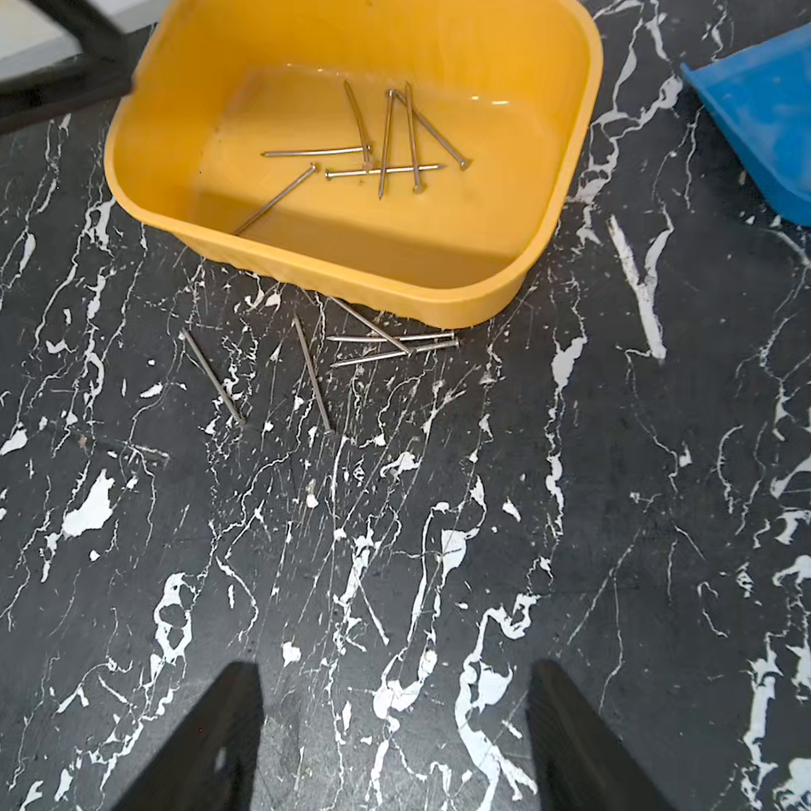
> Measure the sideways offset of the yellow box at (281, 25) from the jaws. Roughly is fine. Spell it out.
Seven centimetres left.
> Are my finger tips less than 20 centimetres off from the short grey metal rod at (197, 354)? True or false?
False.
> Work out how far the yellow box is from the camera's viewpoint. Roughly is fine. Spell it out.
Thirty-two centimetres.
